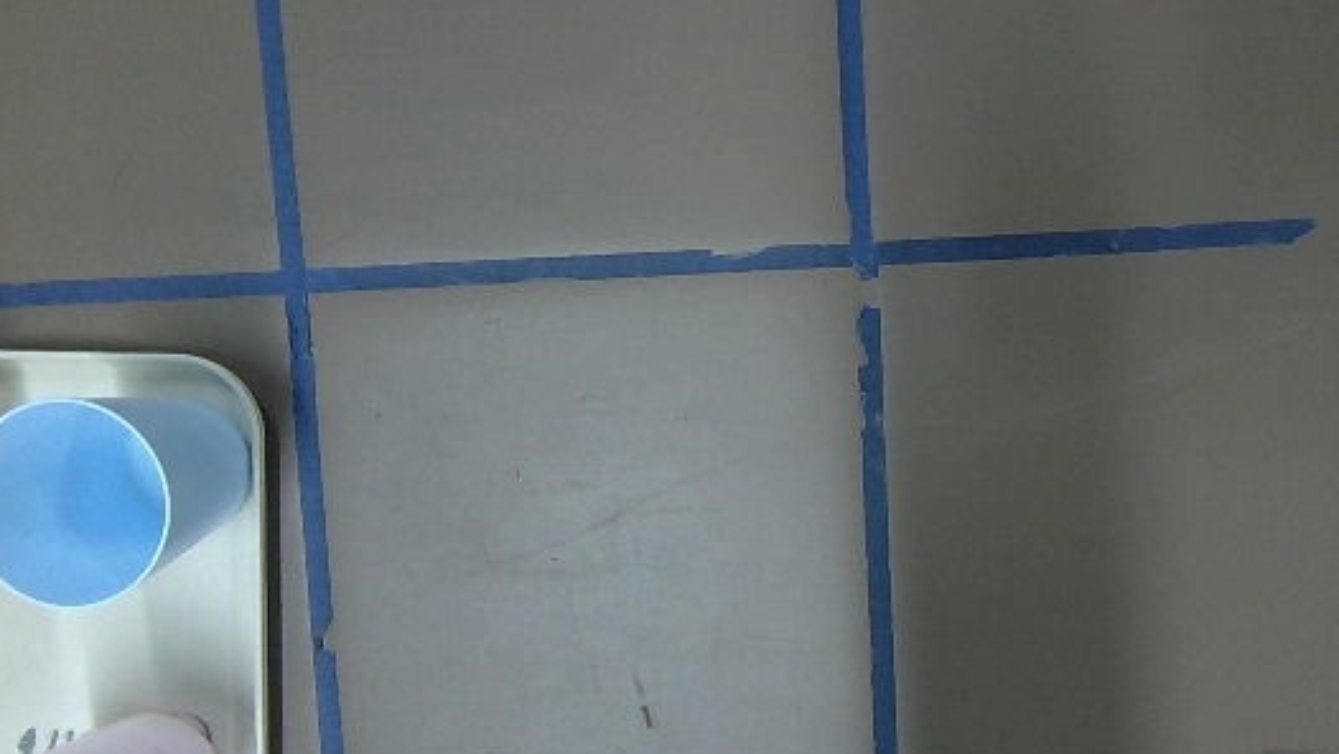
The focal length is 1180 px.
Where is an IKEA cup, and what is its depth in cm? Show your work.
Position in the image: (95, 487)
Opposite edges: (113, 398), (113, 597)
Size in pixels = 597 − 398 = 199 px
Real size ≈ 7.5 cm
Distance = focal length × real size / size in pixels = 1180 × 7.5 / 199 = 44.5 cm
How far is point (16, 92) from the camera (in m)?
0.493
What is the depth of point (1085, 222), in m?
0.488
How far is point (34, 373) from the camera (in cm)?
50.3
